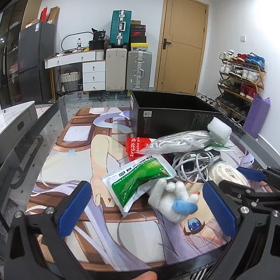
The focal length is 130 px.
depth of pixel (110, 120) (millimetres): 322
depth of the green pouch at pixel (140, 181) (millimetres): 139
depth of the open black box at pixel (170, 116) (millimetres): 216
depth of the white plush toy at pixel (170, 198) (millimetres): 130
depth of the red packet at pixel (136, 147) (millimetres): 199
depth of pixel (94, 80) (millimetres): 1741
